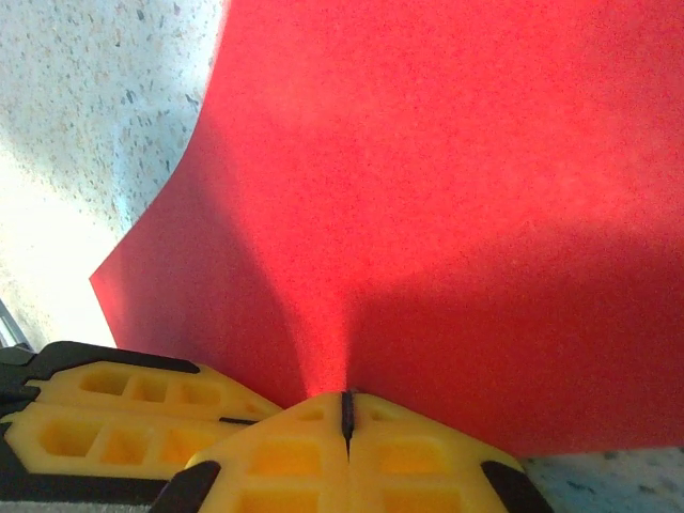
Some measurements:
[request] What's the camera's distance to point (76,305)? Answer in centimetres.
[reply] 25.6 cm
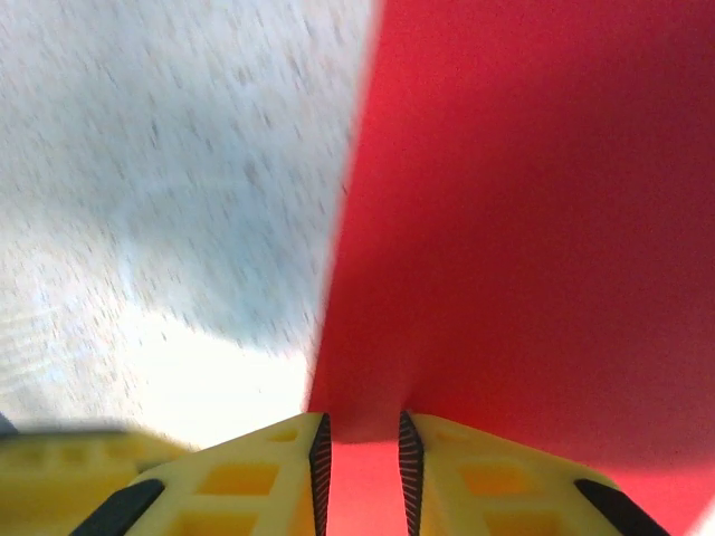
[request] What's the camera's distance to point (648,35)? Answer in centimetres.
[reply] 8.8 cm
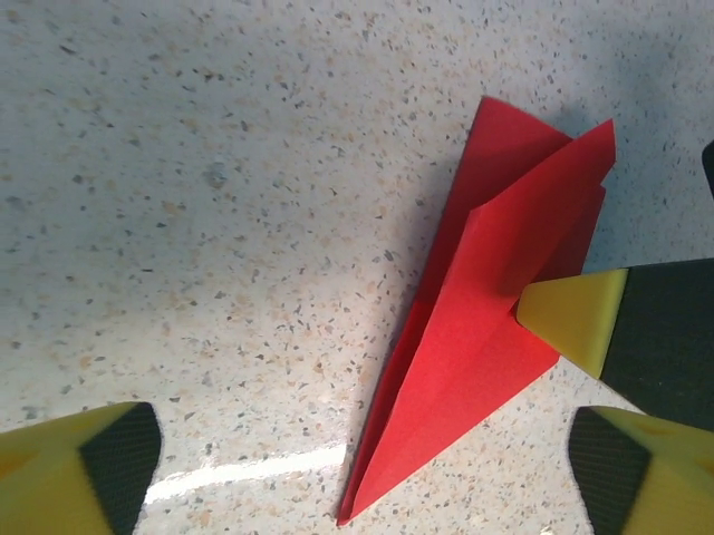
[request] What's the camera's distance to point (144,214)? Answer in centimetres.
[reply] 13.8 cm
